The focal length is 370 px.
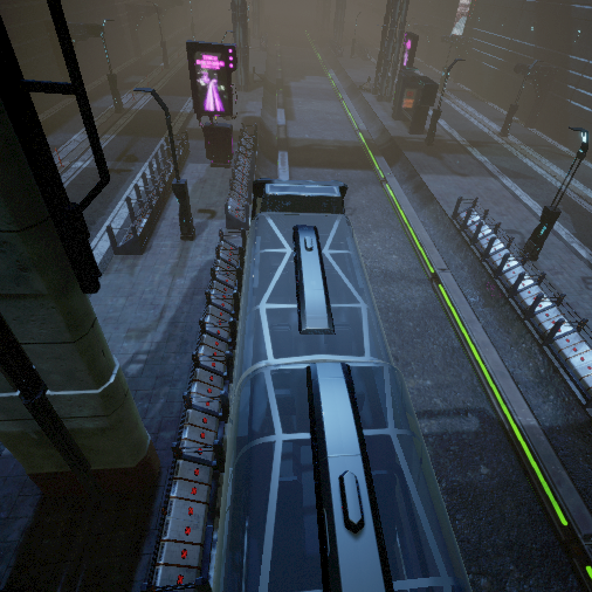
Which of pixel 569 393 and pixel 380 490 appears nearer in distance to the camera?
pixel 380 490

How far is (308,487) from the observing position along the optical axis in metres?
5.76

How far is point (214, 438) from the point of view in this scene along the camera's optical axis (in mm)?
9210

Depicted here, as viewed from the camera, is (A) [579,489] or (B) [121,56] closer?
(A) [579,489]

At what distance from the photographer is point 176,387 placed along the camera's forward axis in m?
10.6

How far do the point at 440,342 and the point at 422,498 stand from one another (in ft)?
18.7

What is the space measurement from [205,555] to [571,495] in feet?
28.3

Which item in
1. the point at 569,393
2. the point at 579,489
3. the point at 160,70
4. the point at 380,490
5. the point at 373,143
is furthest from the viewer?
the point at 160,70

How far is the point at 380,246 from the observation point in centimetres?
1817

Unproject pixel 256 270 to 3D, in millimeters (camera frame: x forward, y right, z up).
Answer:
(8087, -807, 559)

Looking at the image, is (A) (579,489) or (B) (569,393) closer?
(A) (579,489)

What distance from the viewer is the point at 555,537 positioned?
8.94 m

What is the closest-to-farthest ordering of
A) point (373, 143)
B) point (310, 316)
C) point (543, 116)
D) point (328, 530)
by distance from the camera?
point (328, 530) → point (310, 316) → point (373, 143) → point (543, 116)

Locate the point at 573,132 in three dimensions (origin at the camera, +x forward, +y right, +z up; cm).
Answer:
(2759, 2226, 1308)

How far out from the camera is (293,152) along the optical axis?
26798 mm

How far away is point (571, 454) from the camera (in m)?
10.2

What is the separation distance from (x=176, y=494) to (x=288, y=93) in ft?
135

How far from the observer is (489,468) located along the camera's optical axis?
400 inches

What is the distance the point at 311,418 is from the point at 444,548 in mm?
6999

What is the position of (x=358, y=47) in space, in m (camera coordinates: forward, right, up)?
(55.93, 9.86, 38.86)

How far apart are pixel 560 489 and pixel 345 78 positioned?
4739 centimetres

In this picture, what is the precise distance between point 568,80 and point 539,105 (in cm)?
298

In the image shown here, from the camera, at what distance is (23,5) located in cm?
2428
